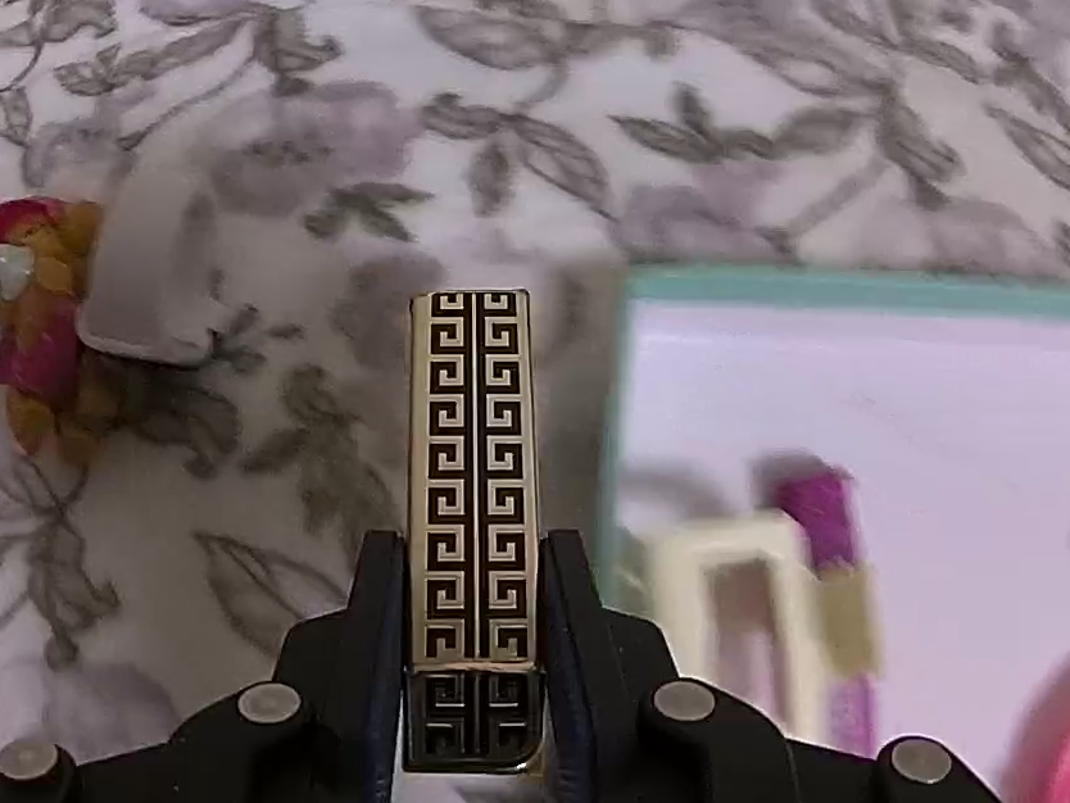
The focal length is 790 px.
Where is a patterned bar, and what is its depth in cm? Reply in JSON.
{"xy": [476, 694], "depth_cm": 10.6}
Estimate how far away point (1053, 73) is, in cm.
23.3
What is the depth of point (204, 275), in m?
0.226
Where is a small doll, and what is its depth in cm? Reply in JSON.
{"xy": [33, 249], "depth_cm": 19.6}
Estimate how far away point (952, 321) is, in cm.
18.1
